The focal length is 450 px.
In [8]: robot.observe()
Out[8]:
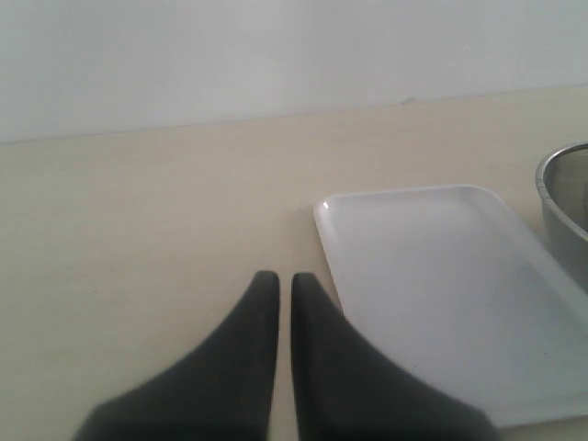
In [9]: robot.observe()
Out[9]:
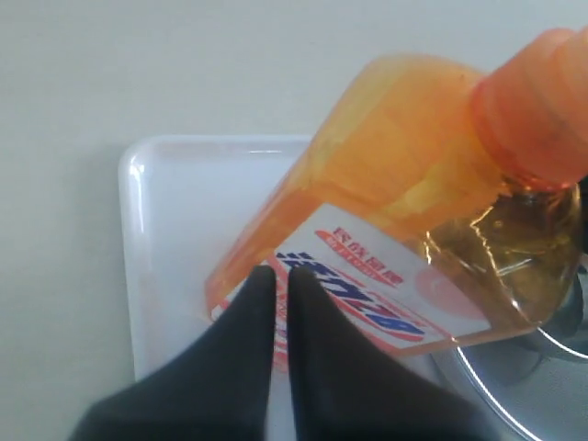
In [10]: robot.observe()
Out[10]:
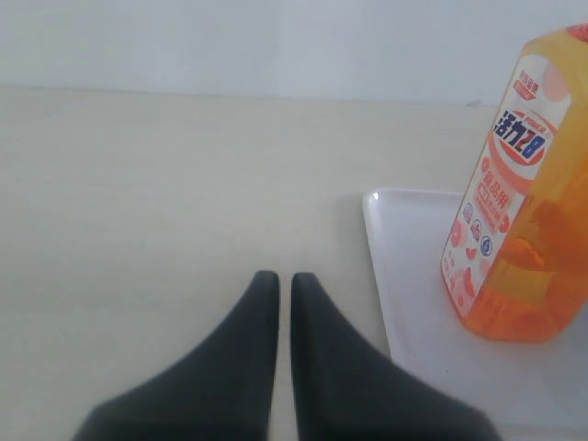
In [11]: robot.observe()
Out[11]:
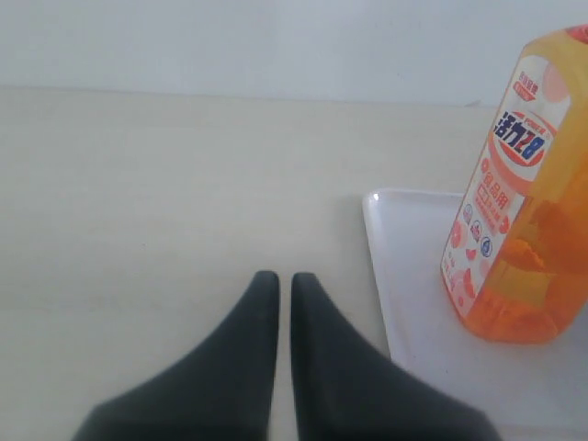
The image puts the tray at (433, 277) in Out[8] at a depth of 396 millimetres.
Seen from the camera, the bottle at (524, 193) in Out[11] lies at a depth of 267 millimetres.
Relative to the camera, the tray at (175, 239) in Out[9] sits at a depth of 317 millimetres.
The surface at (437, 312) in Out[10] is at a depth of 359 millimetres.
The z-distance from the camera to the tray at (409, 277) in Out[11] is 391 millimetres.
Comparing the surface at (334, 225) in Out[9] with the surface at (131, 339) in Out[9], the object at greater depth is the surface at (131, 339) in Out[9].
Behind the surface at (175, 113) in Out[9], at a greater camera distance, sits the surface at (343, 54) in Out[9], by 100 millimetres.
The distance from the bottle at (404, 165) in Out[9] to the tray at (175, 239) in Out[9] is 220 millimetres.
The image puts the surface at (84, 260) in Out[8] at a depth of 429 millimetres.
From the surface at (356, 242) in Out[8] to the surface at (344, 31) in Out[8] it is 363 millimetres.
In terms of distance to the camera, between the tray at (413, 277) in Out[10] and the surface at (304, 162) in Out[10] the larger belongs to the surface at (304, 162) in Out[10].
